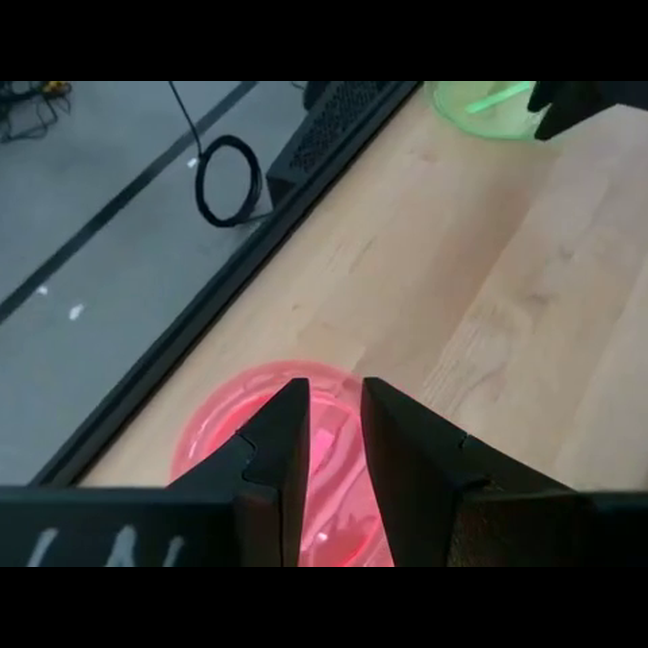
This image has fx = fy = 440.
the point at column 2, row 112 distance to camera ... 190.3 centimeters
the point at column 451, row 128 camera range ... 42.8 centimeters
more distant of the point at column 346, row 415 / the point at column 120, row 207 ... The point at column 120, row 207
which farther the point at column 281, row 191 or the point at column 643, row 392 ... The point at column 281, row 191
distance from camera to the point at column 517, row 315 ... 33.4 centimeters
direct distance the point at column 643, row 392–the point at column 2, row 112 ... 254.2 centimeters
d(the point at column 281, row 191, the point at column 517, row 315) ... 57.8 centimeters
